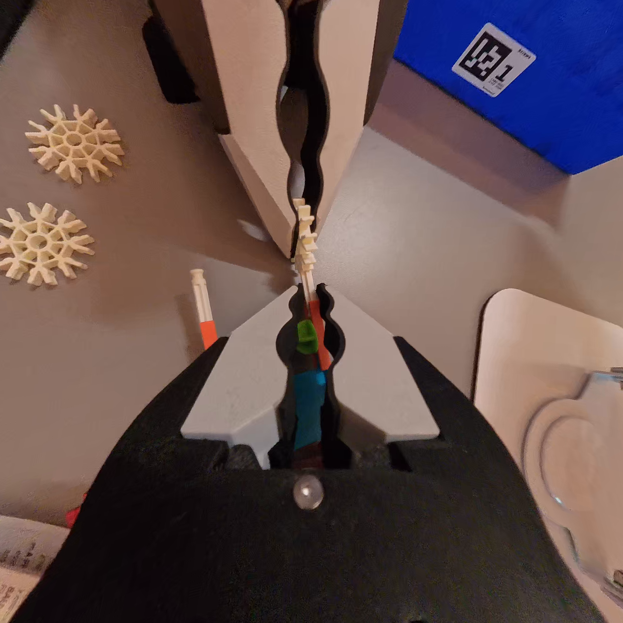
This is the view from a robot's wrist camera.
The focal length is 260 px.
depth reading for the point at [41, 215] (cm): 12.0
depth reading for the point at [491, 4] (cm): 14.9
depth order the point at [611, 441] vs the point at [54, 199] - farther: point at [611, 441]
